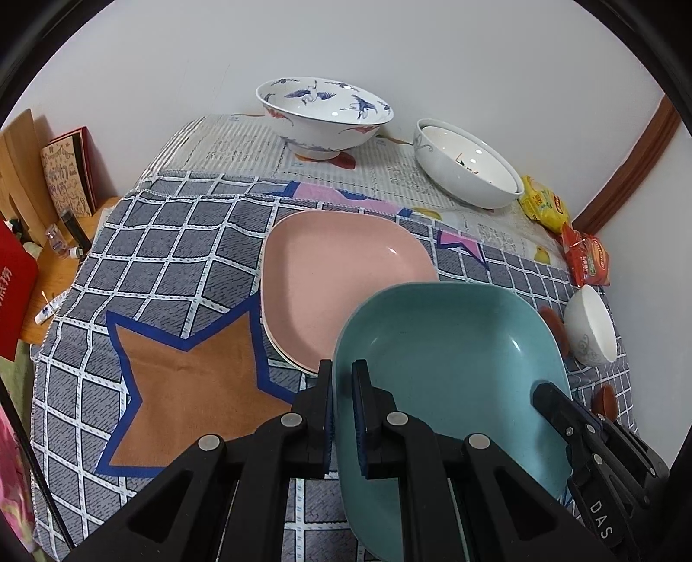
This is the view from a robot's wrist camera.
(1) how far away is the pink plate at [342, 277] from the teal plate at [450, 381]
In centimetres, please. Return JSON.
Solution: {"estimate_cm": 12.4}
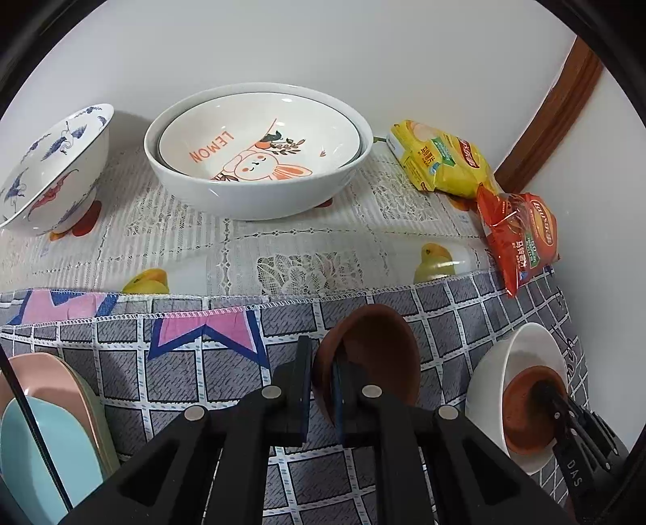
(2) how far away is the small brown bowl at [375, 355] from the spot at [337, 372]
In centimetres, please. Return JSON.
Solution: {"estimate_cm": 5.4}
